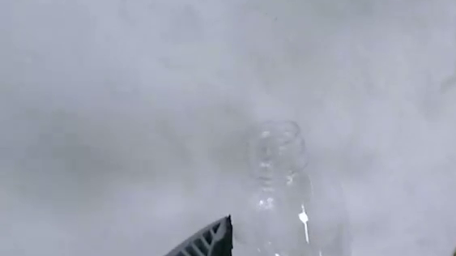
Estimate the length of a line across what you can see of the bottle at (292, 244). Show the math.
True span ≈ 4.3 cm
Edge pixels: (255, 250), (346, 238)
Span in pixels = √((346 - 255)² + (250 - 238)²) = 92 px
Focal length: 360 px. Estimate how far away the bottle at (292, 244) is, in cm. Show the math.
Depth = focal length × true span / span in pixels = 360 × 4.3 / 92 = 16.8 cm
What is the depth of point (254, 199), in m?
0.155
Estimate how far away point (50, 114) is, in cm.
12.9
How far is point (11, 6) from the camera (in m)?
0.111
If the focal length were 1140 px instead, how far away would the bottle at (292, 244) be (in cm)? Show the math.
Depth = focal length × true span / span in pixels = 1140 × 4.3 / 92 = 53.3 cm
